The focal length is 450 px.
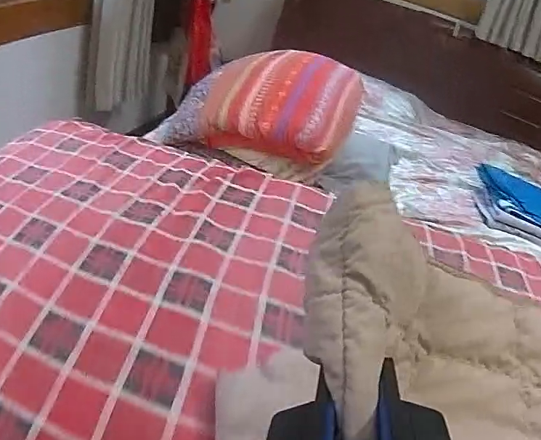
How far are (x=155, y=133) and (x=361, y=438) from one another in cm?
142.3

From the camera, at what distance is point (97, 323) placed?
0.33 m

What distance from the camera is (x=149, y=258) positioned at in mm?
413

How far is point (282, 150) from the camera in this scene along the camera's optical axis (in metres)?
1.23

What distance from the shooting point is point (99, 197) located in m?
0.49

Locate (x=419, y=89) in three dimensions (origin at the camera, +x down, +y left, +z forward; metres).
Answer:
(-0.738, -0.799, 2.315)

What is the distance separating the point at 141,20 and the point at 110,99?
1.115 ft

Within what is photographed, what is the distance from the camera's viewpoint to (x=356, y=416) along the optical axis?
0.306ft

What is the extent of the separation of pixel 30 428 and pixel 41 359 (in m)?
0.06

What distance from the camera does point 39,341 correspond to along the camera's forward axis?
30.7cm

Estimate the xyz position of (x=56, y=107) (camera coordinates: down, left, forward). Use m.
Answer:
(-0.426, 0.819, 1.515)

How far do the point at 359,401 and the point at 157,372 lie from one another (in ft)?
0.80

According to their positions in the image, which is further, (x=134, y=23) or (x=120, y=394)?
(x=134, y=23)

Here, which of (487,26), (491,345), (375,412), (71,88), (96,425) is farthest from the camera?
(487,26)

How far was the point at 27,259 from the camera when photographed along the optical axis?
1.247 ft

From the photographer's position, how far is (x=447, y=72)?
2234mm

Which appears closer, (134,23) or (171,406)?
(171,406)

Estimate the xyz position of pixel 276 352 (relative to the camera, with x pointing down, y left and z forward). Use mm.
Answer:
(104, -3, 343)

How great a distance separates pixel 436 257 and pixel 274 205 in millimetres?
203

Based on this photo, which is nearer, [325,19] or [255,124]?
[255,124]

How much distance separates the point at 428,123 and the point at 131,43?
4.625ft

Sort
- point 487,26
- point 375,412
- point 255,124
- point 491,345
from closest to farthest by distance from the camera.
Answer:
1. point 375,412
2. point 491,345
3. point 255,124
4. point 487,26

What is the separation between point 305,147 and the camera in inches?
47.51
